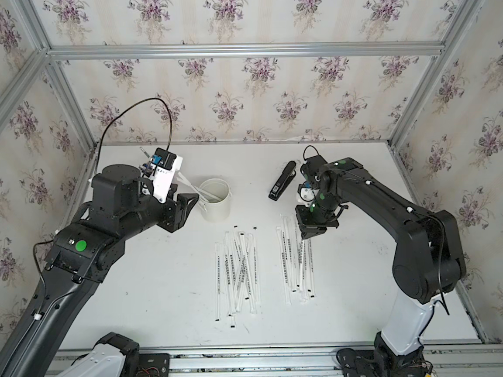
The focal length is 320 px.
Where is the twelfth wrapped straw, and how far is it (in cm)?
(226, 233), 98.6 cm
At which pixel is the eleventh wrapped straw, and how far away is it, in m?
(255, 243), 0.957 m
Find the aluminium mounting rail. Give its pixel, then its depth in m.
(466, 371), 0.755 m
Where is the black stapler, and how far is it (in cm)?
(286, 178), 108.5 cm
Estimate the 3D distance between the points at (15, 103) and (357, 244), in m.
1.009
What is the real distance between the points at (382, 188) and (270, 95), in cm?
62.4
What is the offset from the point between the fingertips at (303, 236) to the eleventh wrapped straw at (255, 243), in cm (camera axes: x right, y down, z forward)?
-12.8, 3.5, 7.4
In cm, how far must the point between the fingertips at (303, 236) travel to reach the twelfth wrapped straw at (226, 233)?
23.9
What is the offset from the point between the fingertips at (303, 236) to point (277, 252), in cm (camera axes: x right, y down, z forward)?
-6.3, 5.8, 6.0
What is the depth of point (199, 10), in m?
0.908
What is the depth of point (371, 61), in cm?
103.2
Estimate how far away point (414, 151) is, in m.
1.184
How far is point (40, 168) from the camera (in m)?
0.965
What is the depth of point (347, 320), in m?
0.835
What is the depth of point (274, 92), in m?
1.119
